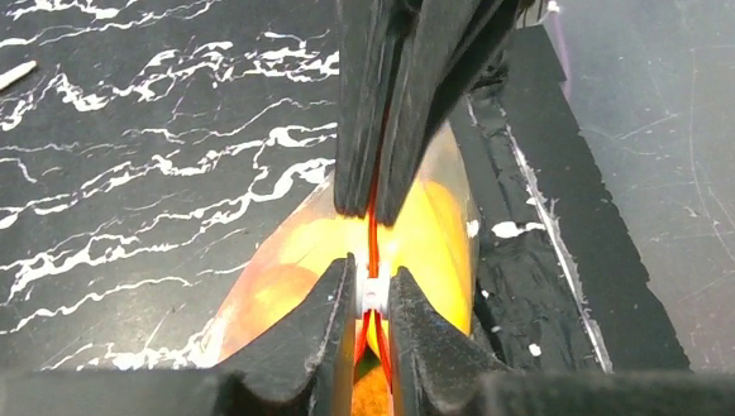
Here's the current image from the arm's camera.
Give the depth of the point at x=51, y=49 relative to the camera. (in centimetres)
52.4 centimetres
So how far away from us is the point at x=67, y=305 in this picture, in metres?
0.414 metres
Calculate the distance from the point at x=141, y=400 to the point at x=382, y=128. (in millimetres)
106 millimetres
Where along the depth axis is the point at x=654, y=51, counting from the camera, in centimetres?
46.0 centimetres
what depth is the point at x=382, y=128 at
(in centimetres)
13.3 centimetres
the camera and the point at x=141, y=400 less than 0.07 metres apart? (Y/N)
Y
